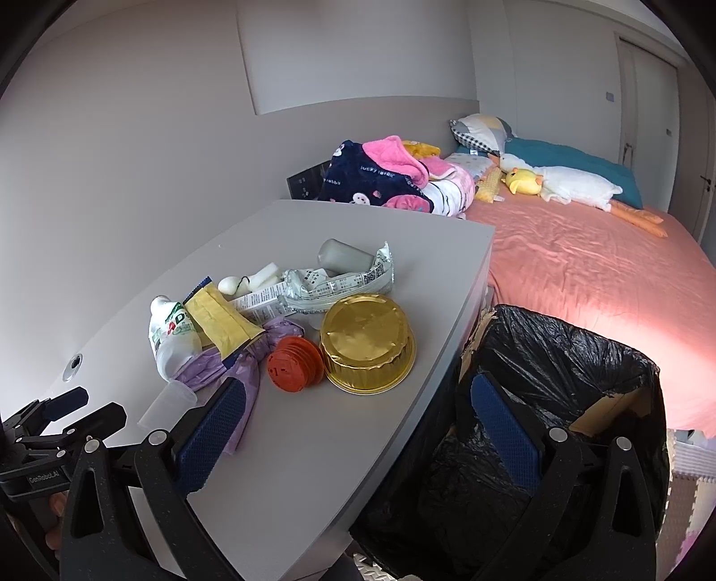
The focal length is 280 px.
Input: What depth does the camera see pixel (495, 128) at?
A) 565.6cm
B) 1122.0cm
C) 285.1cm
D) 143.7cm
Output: D
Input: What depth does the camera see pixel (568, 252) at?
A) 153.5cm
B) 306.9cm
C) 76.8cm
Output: C
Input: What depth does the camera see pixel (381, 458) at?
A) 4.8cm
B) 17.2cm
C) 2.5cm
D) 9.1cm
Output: B
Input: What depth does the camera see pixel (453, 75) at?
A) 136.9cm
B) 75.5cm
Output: A
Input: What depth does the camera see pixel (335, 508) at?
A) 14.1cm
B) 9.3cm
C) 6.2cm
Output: A
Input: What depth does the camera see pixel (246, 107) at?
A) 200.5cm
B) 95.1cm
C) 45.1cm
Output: C
